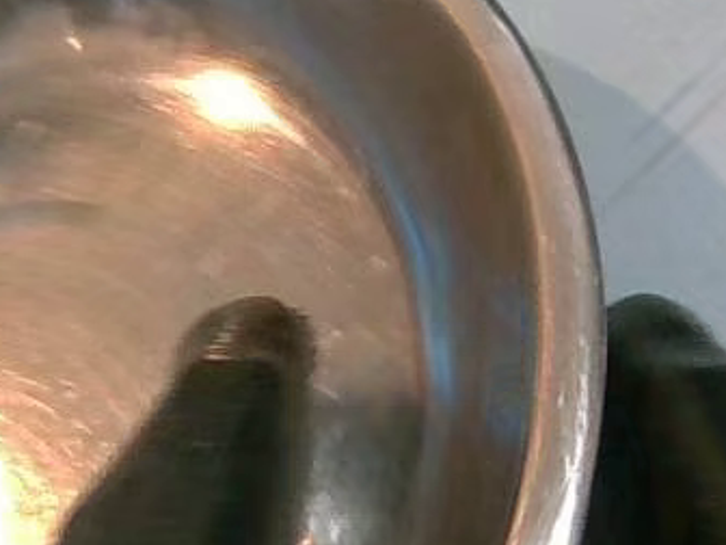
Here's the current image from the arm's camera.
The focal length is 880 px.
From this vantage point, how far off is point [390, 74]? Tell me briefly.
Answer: The distance from the camera to point [390, 74] is 119 mm.
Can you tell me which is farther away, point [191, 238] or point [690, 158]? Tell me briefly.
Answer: Comparing point [191, 238] with point [690, 158], the object at greater depth is point [191, 238].
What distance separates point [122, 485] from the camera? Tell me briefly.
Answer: The distance between the lens and point [122, 485] is 68 mm.
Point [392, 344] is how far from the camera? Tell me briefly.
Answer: The depth of point [392, 344] is 116 mm.
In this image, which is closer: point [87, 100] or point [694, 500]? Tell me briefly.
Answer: Between point [694, 500] and point [87, 100], the nearer to the camera turns out to be point [694, 500].
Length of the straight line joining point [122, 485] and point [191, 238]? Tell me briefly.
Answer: A straight line from point [122, 485] to point [191, 238] would be 71 mm long.
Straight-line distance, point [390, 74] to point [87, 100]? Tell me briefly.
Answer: The Euclidean distance from point [390, 74] to point [87, 100] measures 62 mm.
